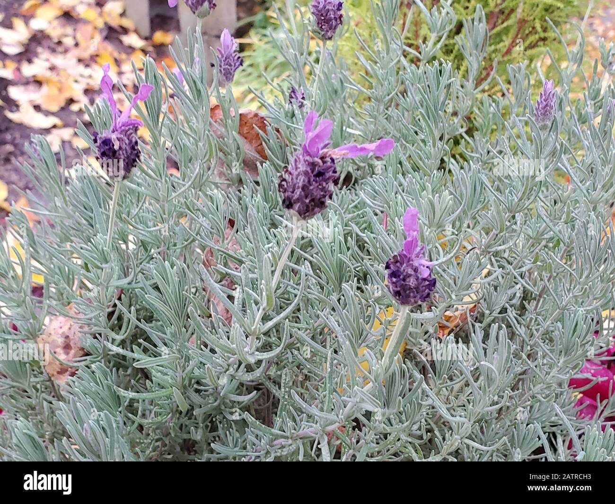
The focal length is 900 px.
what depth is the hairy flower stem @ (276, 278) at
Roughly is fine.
32 centimeters

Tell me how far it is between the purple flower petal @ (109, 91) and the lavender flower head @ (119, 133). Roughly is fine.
2 centimeters

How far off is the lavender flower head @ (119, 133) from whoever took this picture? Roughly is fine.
36 centimeters

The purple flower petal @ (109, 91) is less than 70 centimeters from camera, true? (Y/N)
Y

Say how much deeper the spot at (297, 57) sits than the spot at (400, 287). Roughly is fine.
17 centimeters

